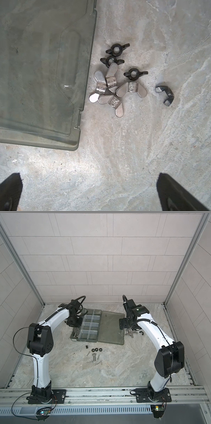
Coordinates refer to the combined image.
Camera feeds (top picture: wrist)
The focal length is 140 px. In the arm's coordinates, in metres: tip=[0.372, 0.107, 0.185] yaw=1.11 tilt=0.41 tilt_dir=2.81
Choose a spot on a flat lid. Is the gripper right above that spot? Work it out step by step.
Flat lid: pixel (29, 54)
Where the gripper would land: (91, 123)
Offset right in the picture ≈ -0.113 m
Offset up in the picture ≈ 0.120 m
Picture right, in the arm's axes = (cos(yaw), sin(yaw)) = (cos(1.11), sin(1.11)) = (0.445, 0.896)
Picture up, in the arm's axes = (-sin(yaw), cos(yaw)) = (-0.896, 0.445)
Move = offset right × picture right + offset up × picture up = -0.113 × (0.445, 0.896) + 0.120 × (-0.896, 0.445) = (-0.158, -0.048) m
Goal = tip + move = (0.372, 0.107) + (-0.158, -0.048) = (0.214, 0.059) m
Length of the move = √((-0.158)² + (-0.048)²) = 0.165 m
Lined up (within 0.02 m)? 0.165 ≥ 0.02, so no
